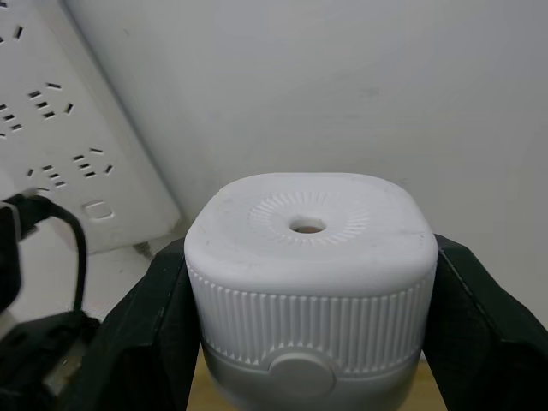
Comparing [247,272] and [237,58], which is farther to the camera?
[237,58]

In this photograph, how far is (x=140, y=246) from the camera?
26.3cm

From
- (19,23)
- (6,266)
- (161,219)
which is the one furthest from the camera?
(161,219)

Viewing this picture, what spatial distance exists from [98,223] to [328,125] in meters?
0.180

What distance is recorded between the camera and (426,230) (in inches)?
2.89

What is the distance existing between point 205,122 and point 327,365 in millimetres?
191

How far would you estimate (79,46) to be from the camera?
18.6 cm

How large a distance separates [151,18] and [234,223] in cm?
17.2

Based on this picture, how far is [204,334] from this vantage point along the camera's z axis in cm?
7.6

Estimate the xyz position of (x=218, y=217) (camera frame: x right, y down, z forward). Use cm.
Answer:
(-1.4, 0.3, 8.3)

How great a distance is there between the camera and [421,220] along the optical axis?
7.8cm

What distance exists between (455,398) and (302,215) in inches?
2.00

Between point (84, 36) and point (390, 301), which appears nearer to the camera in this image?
point (390, 301)

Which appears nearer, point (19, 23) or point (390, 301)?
point (390, 301)

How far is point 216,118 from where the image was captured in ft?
0.727

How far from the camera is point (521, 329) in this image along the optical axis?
57 mm

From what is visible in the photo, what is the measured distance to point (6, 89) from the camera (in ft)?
0.629

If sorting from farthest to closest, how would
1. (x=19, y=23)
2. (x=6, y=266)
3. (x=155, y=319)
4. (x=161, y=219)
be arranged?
(x=161, y=219) > (x=19, y=23) > (x=6, y=266) > (x=155, y=319)

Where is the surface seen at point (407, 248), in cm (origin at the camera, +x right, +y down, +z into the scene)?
(2.7, 0.8, 6.7)

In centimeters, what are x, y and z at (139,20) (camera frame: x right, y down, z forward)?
(-8.0, -11.0, 19.4)

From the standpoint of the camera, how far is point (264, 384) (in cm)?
6.9

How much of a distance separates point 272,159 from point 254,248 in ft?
0.547

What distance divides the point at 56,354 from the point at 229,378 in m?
0.081
